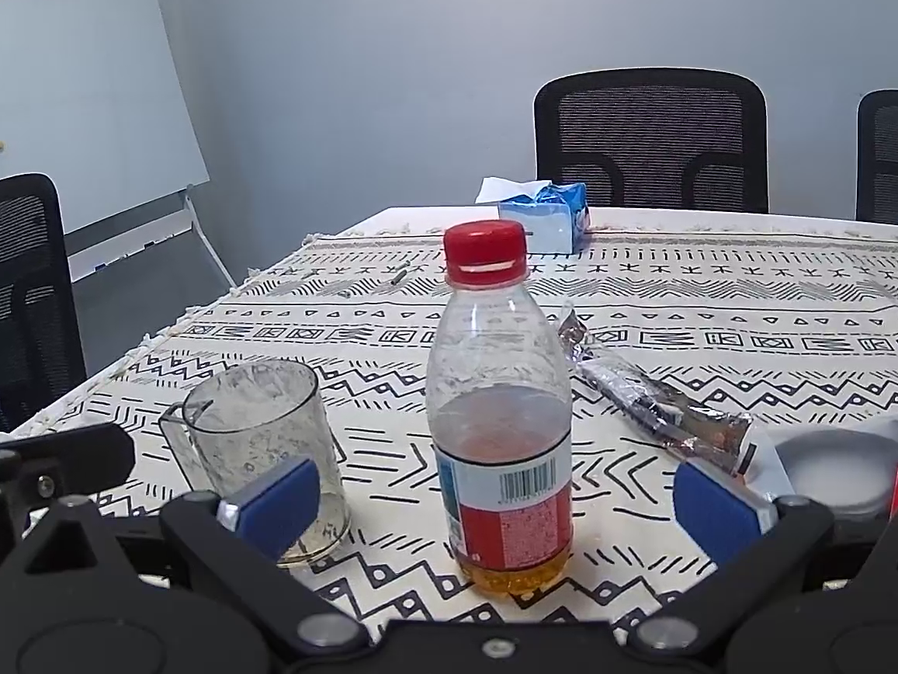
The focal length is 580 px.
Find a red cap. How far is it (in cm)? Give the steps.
Location: (484, 248)
Endpoints: (444, 258), (527, 251)
Size in pixels = √((527 − 444)² + (258 − 251)²) = 83 px
True size ≈ 3.2 cm
Distance from the camera = focal length × true size / size in pixels = 580 × 3.2 / 83 = 22.4 cm
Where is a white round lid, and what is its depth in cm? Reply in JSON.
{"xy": [836, 466], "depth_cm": 30.2}
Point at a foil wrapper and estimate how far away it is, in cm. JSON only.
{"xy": [653, 404], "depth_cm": 37.0}
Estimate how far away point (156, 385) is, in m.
0.495
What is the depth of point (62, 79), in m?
1.354
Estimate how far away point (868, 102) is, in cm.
91.4
